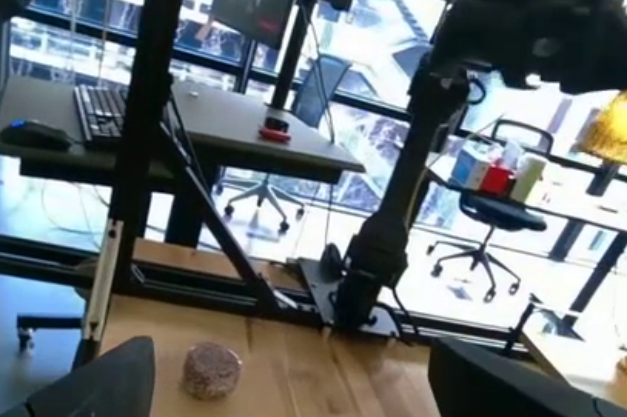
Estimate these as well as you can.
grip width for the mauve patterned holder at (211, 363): 61 mm.
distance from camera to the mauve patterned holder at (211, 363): 545 mm.
